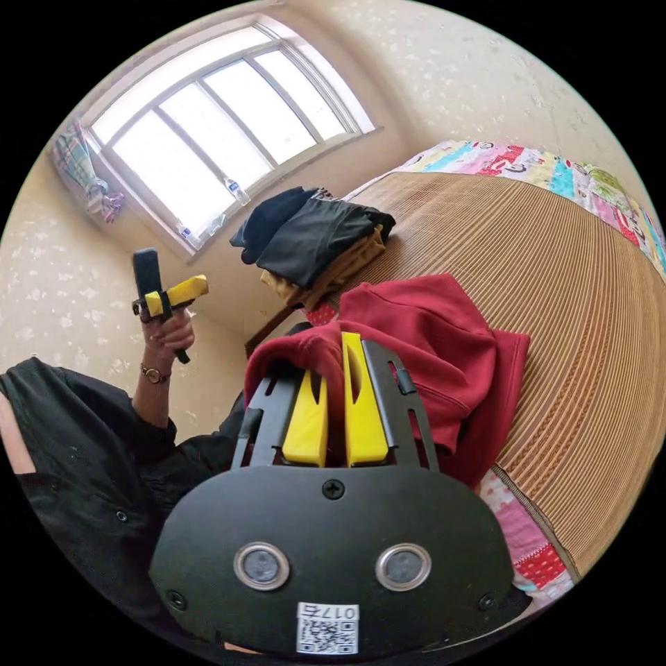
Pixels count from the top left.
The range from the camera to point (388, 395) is 7.7 cm.
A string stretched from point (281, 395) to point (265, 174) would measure 176.1 cm.
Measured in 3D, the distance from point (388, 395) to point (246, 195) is 168.3 cm.
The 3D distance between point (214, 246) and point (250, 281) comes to 40.6 cm.
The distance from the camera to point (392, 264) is 40.0 cm.
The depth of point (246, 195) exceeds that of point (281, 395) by 106.8 cm.
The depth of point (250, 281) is 143.8 cm.
